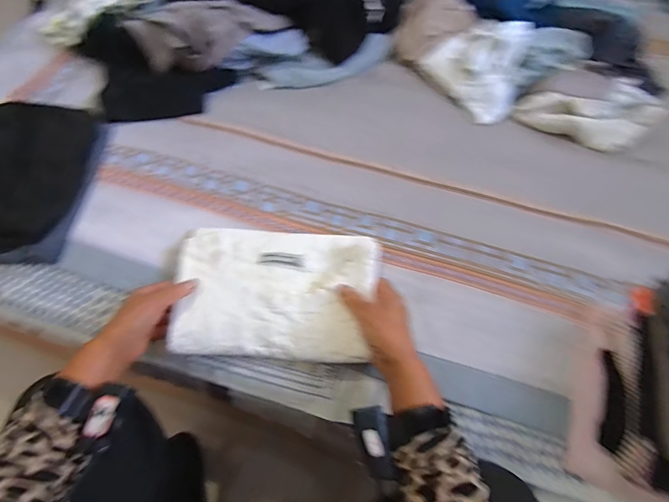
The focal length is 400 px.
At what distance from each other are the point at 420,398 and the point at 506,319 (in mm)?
204

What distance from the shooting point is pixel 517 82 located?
809mm

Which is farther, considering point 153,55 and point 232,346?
point 153,55

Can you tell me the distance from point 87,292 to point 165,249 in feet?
0.41

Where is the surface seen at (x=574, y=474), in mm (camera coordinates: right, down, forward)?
(275, 261, 479)

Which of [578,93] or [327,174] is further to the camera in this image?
[578,93]

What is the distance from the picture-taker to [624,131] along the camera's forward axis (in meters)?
0.77

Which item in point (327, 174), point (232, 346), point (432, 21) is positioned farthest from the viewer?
point (432, 21)

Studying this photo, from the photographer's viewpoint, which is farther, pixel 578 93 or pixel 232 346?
pixel 578 93

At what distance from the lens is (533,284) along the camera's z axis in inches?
23.00

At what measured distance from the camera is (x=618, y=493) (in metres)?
0.46

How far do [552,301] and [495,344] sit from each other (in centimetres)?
10.2

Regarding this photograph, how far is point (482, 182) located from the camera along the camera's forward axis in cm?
73.3

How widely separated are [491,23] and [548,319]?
2.070 feet

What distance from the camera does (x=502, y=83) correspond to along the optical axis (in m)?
0.80

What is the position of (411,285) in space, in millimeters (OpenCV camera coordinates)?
(98, 48, 537)

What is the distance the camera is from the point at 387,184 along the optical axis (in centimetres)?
69.2

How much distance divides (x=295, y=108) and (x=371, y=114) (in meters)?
0.14

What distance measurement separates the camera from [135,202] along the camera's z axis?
0.58 meters

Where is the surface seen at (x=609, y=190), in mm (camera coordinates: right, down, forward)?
(433, -93, 697)

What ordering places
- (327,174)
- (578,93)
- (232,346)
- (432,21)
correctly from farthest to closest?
(432,21)
(578,93)
(327,174)
(232,346)

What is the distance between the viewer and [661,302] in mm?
495

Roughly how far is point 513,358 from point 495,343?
2.8 centimetres
